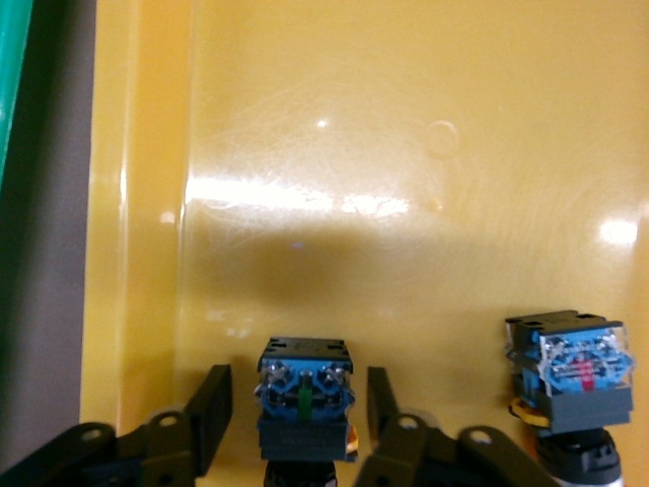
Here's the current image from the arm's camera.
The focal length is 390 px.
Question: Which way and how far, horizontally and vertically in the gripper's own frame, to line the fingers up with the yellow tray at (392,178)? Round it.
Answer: 4 centimetres to the right, 9 centimetres up

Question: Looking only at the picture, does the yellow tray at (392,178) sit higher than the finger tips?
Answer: yes

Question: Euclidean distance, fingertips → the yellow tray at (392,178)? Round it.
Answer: 10 centimetres

